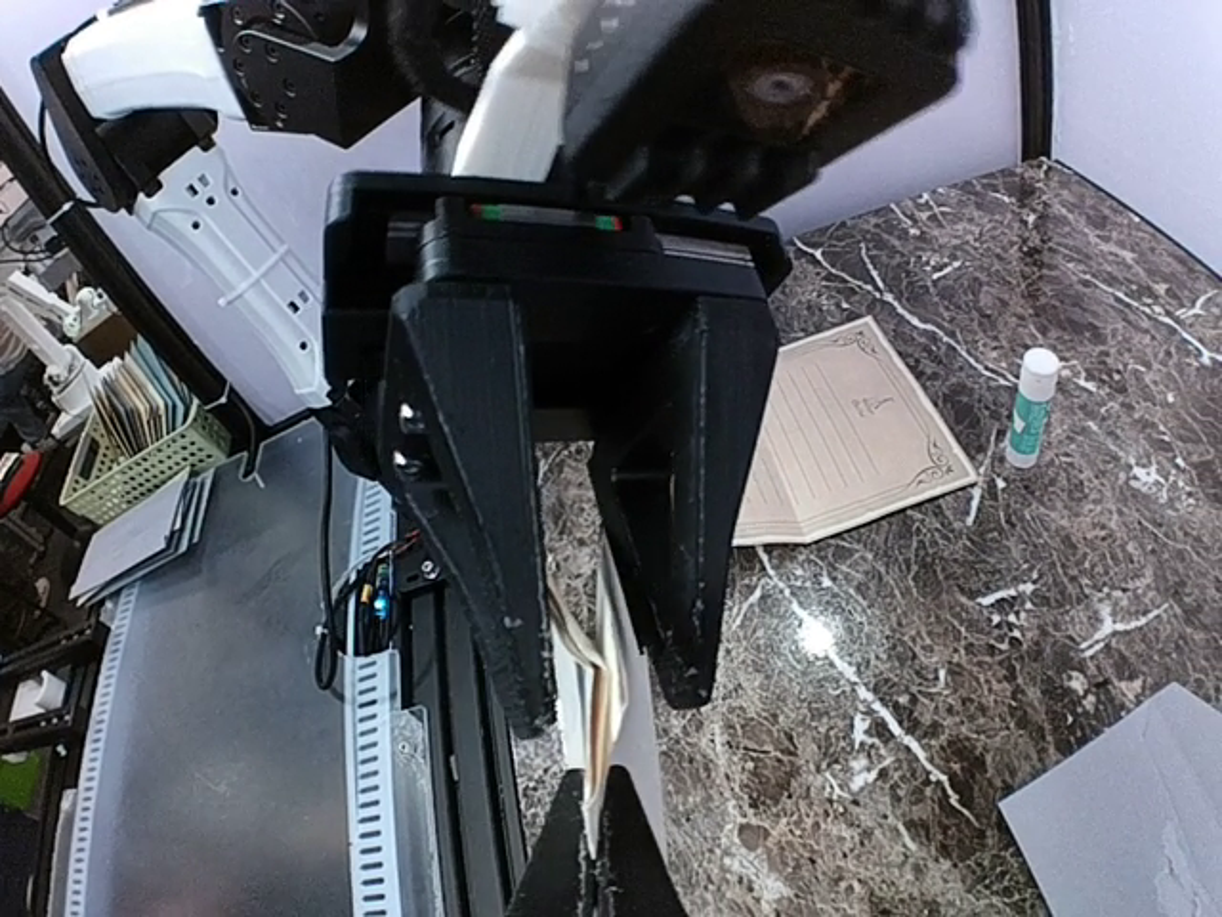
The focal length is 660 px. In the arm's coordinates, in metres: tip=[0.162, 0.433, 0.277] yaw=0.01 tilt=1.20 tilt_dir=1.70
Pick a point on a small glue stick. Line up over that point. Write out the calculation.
Small glue stick: at (1041, 367)
Spot straight below the gripper: (753, 889)
Error right in the image: about 0.218 m
Error up in the image: about 0.229 m
Image right, in the arm's axes = (cos(yaw), sin(yaw)) = (cos(0.01), sin(0.01)) = (1.000, 0.010)
Image up, in the arm's axes = (-sin(yaw), cos(yaw)) = (-0.010, 1.000)
Move = error right * image right + error up * image up = 0.218 * (1.000, 0.010) + 0.229 * (-0.010, 1.000) = (0.216, 0.231) m
Goal = tip + move = (0.162, 0.433) + (0.216, 0.231) = (0.378, 0.664) m
Length of the move = sqrt(0.216^2 + 0.231^2) = 0.316 m
Lined up to begin with (within 0.02 m)? 0.316 >= 0.02, so no
